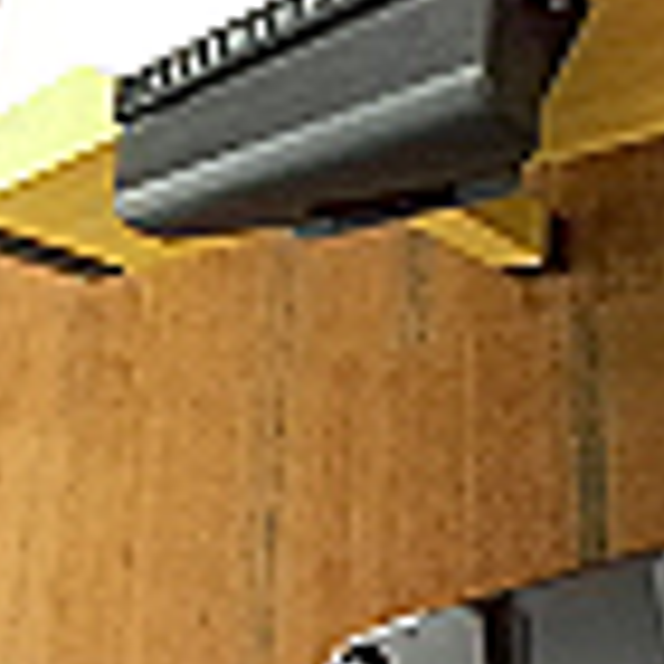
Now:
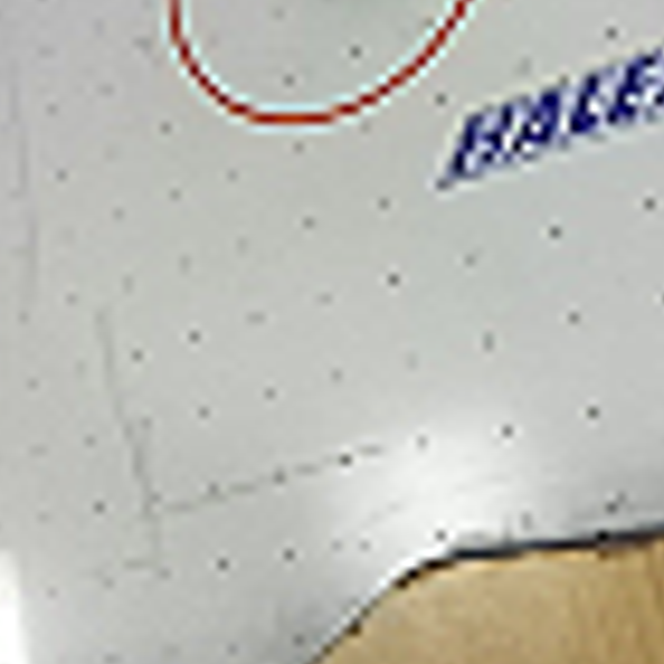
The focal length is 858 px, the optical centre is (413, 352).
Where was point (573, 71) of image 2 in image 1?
out of view
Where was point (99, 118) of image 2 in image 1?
out of view
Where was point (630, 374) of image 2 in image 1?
out of view
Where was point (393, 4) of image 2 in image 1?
out of view
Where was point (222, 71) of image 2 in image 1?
out of view
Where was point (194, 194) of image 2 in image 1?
out of view
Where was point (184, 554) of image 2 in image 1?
out of view
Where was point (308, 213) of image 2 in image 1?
out of view
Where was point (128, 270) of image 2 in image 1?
out of view
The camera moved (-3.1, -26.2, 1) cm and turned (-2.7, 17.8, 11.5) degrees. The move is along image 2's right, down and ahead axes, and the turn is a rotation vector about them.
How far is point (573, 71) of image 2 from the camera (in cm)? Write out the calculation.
Same point in image 1: out of view, so can't triangulate
Estimated depth ~ 21.2 cm
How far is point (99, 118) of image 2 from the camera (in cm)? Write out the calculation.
Same point in image 1: out of view, so can't triangulate
Estimated depth ~ 28.5 cm
